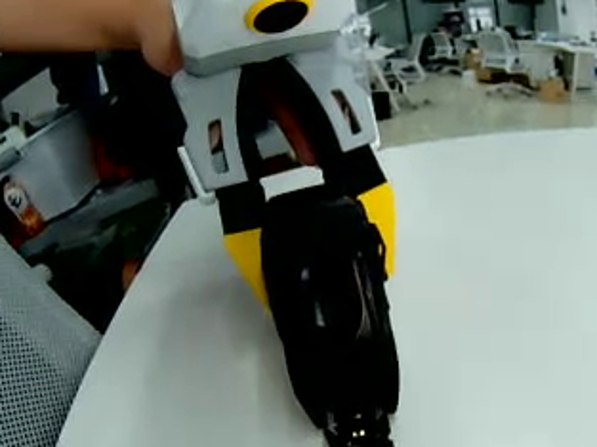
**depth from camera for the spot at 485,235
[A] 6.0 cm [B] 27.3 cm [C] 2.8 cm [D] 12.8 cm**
B

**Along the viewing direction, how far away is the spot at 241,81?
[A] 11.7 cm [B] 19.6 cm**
B

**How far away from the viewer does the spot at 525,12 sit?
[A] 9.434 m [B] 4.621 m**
B

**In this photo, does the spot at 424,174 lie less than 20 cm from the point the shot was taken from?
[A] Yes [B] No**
B

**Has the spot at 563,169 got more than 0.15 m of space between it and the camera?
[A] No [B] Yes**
B

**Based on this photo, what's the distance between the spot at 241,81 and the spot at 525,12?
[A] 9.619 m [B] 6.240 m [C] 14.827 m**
B

